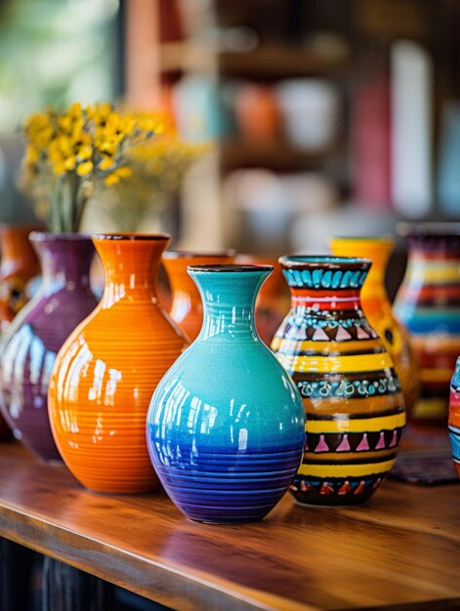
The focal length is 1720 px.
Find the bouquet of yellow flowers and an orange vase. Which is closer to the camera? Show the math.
Bouquet of yellow flowers: at (79, 157), depth ≈ 179.1 cm
Orange vase: at (114, 371), depth ≈ 158.5 cm
Comparison: 158.5 < 179.1
Answer: orange vase
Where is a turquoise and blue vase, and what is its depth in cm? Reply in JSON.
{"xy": [227, 410], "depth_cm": 145.7}
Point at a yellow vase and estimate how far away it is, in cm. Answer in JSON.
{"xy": [384, 308], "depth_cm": 179.7}
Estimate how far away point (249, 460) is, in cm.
145.6
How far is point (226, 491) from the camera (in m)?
1.47
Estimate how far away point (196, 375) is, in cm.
147.7
